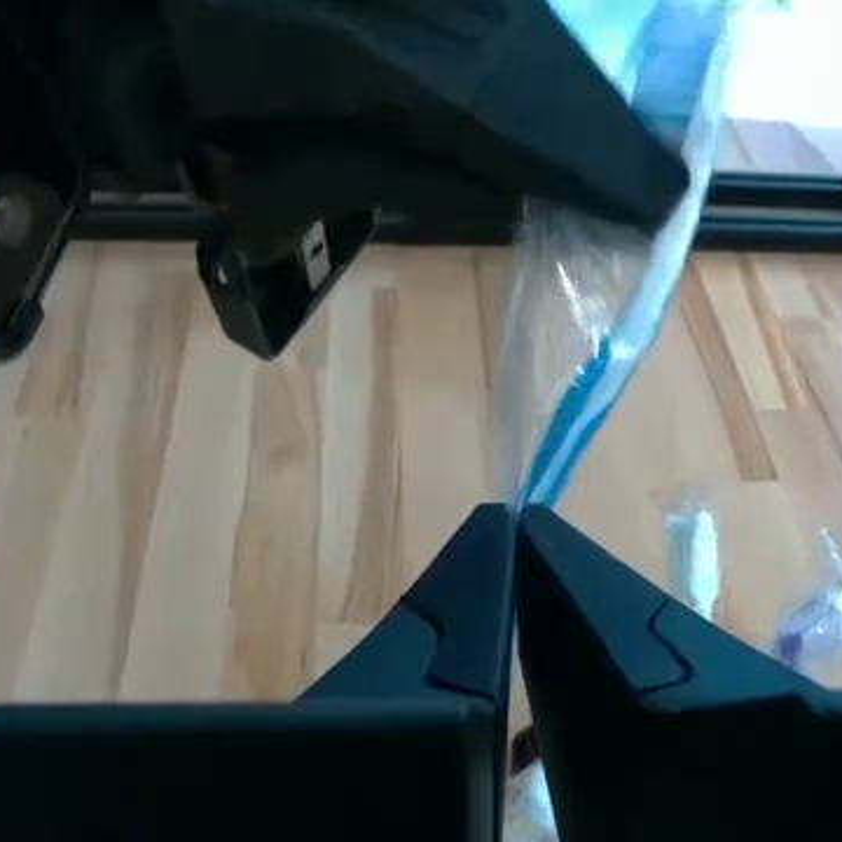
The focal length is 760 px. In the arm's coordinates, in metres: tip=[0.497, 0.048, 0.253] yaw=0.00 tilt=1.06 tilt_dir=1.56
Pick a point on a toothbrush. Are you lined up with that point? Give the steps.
Toothbrush: at (609, 352)
Spot straight below the gripper: below the image
Offset right in the image ≈ 0.015 m
Offset up in the image ≈ 0.033 m
Image right, in the arm's axes = (cos(yaw), sin(yaw)) = (cos(0.00), sin(0.00)) = (1.000, 0.000)
Image up, in the arm's axes = (-sin(yaw), cos(yaw)) = (0.000, 1.000)
Move = offset right * image right + offset up * image up = 0.015 * (1.000, 0.000) + 0.033 * (0.000, 1.000) = (0.015, 0.033) m
Target = tip + move = (0.497, 0.048) + (0.015, 0.033) = (0.512, 0.081) m
Length of the move = sqrt(0.015^2 + 0.033^2) = 0.036 m
Lined up (within 0.02 m)? 0.036 >= 0.02, so no
